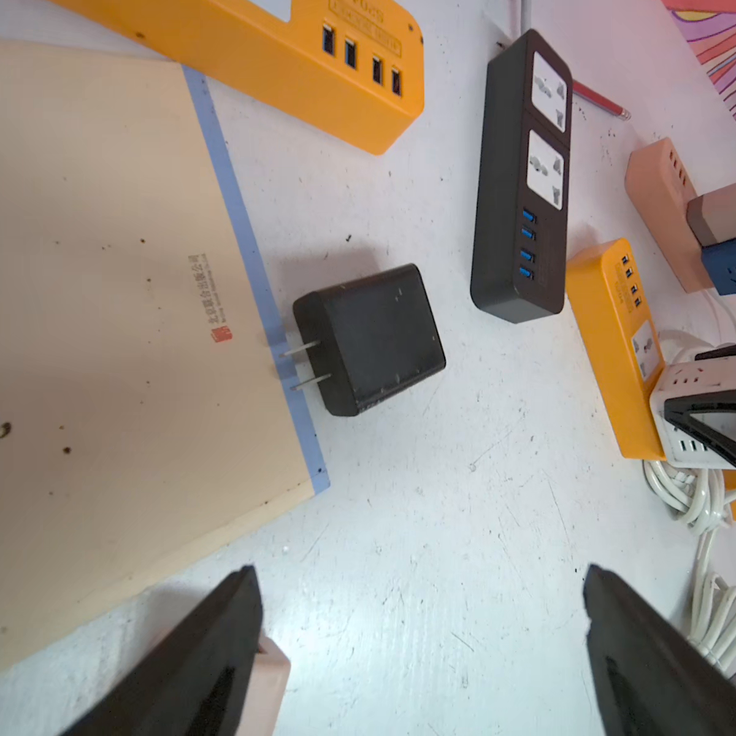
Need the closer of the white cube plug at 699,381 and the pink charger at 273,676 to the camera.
Between the white cube plug at 699,381 and the pink charger at 273,676, the one closer to the camera is the pink charger.
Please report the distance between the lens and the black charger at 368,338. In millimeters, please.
The black charger at 368,338 sits 164 millimeters from the camera.
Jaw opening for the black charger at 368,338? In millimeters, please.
To fit around the black charger at 368,338, the fingers should spread 55 millimeters.
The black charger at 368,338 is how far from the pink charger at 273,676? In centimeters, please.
The black charger at 368,338 lies at a distance from the pink charger at 273,676 of about 11.1 centimeters.
